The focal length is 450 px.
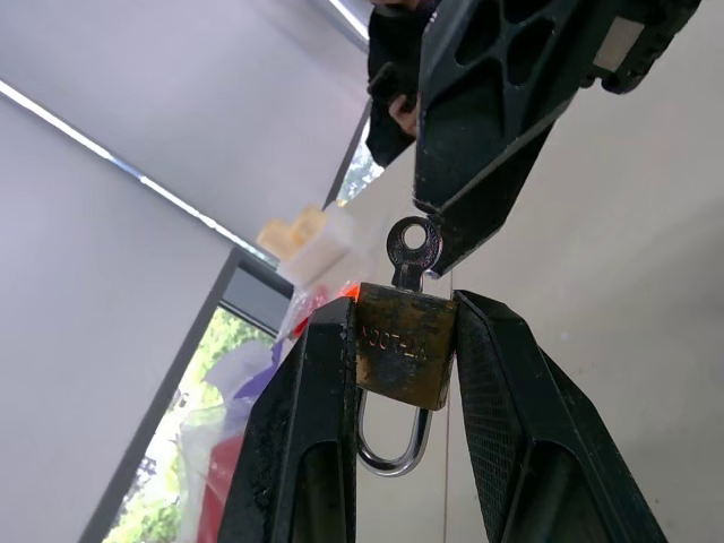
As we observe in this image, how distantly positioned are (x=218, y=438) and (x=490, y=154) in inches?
15.59

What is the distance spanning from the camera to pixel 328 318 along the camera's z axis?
86 mm

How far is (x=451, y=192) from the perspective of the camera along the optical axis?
0.09 m

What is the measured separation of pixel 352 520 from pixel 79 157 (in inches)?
44.08

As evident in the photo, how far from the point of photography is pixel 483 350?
0.07 metres

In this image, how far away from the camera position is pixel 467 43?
0.250 feet

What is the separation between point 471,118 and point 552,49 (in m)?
0.02

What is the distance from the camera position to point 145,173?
1.04m

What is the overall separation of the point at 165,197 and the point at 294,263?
19.70 inches

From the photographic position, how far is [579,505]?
0.183 feet

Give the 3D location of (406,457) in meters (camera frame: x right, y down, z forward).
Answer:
(0.011, 0.046, 0.110)

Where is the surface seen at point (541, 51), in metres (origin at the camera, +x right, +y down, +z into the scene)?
(0.028, -0.035, 0.070)

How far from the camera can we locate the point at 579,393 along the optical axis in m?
0.07

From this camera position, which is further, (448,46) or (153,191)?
(153,191)

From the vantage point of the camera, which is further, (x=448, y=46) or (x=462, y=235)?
(x=462, y=235)

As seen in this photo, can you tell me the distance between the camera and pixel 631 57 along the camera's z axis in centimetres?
9.4

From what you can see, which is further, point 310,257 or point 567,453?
point 310,257
